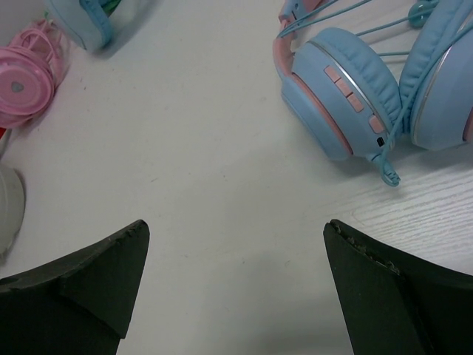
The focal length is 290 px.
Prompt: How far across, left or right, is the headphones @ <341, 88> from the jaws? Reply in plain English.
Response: Taken left-right from the claw, the headphones @ <341, 88> is located 2.2 in to the right.

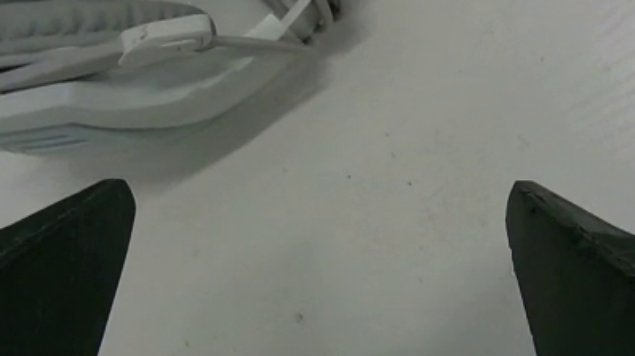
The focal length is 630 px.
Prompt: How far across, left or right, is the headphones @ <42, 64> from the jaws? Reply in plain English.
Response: Taken left-right from the claw, the headphones @ <42, 64> is located 3.7 in to the left.

